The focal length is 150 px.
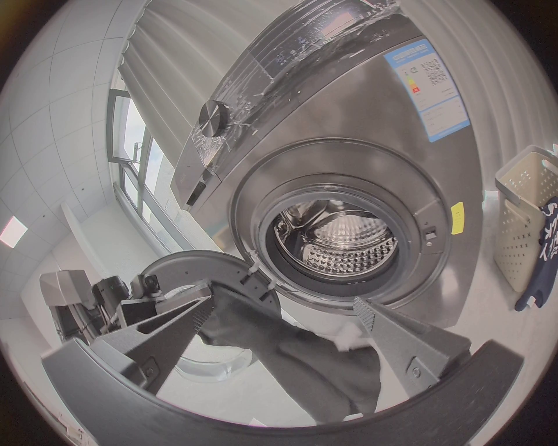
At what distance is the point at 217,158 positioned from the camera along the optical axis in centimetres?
24.4

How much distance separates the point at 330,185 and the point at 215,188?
8.78 inches

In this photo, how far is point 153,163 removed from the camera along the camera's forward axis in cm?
163.9

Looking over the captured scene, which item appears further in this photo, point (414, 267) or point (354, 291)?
point (354, 291)

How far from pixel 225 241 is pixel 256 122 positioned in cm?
32.1

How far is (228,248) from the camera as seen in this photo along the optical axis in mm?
427

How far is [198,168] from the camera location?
273mm

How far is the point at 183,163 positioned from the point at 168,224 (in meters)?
2.706

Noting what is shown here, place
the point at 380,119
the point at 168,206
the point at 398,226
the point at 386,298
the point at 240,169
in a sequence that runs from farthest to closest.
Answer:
the point at 168,206, the point at 386,298, the point at 240,169, the point at 398,226, the point at 380,119

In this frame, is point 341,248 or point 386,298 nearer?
point 386,298

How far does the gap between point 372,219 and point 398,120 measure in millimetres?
444

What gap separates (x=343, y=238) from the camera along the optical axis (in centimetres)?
57.5

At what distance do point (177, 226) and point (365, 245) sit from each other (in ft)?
9.422

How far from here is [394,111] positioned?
4.60 inches

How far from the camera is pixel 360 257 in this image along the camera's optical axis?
1.506 ft

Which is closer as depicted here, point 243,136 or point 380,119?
point 380,119

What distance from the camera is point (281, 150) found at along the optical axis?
203 millimetres

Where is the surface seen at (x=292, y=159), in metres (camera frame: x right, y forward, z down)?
(0.018, 0.210, -0.092)

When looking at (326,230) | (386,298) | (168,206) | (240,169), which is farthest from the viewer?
(168,206)

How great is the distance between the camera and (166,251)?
309.5 centimetres

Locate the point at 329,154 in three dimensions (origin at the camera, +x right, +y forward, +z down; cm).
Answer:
(6.6, 18.4, -9.1)

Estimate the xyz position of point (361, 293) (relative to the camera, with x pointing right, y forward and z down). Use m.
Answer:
(0.202, 0.325, 0.176)

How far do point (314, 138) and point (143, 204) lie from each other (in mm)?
3644
